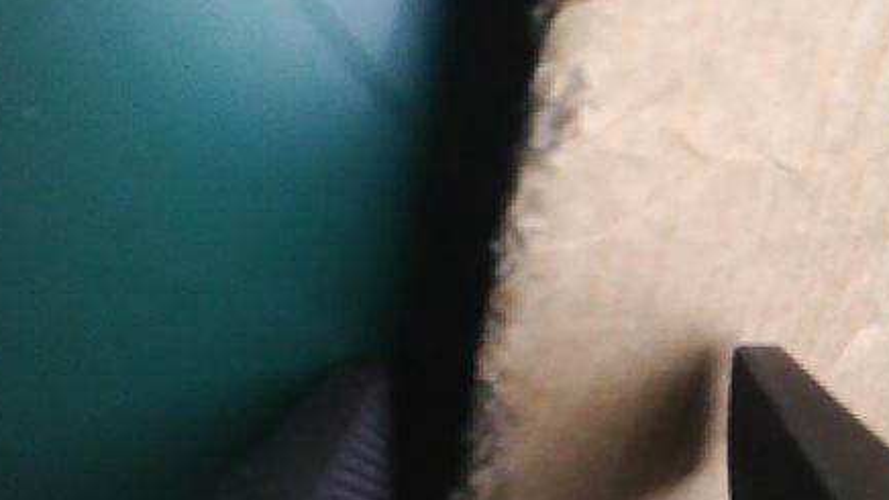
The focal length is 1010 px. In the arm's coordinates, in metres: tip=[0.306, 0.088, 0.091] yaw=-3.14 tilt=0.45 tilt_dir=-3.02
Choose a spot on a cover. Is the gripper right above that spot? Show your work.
Cover: pixel (107, 133)
Going straight down, the gripper lands at: (561, 427)
Offset right in the picture ≈ -0.044 m
Offset up in the picture ≈ 0.040 m
Picture right, in the arm's axes = (cos(yaw), sin(yaw)) = (cos(-3.14), sin(-3.14)) = (-1.000, -0.002)
Picture up, in the arm's axes = (-sin(yaw), cos(yaw)) = (0.002, -1.000)
Move = offset right × picture right + offset up × picture up = -0.044 × (-1.000, -0.002) + 0.040 × (0.002, -1.000) = (0.044, -0.040) m
Target = tip + move = (0.306, 0.088) + (0.044, -0.040) = (0.350, 0.048) m
Distance to move = √(0.044² + (-0.040)²) = 0.059 m
Lined up (within 0.02 m)? 0.059 ≥ 0.02, so no
